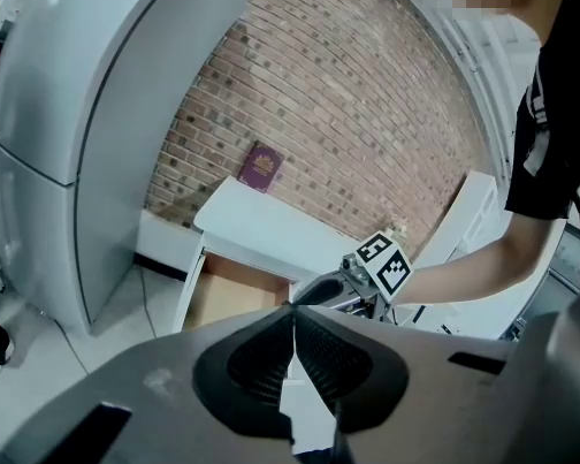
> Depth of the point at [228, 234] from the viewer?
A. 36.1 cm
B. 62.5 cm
A. 36.1 cm
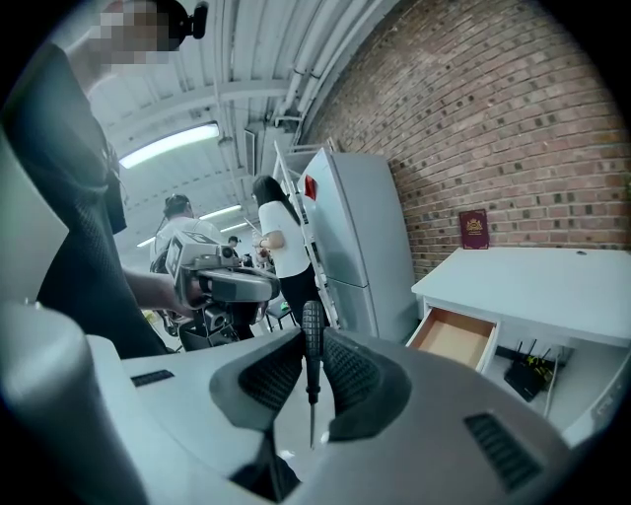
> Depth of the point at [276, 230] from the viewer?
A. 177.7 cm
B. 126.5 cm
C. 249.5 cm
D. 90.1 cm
D. 90.1 cm
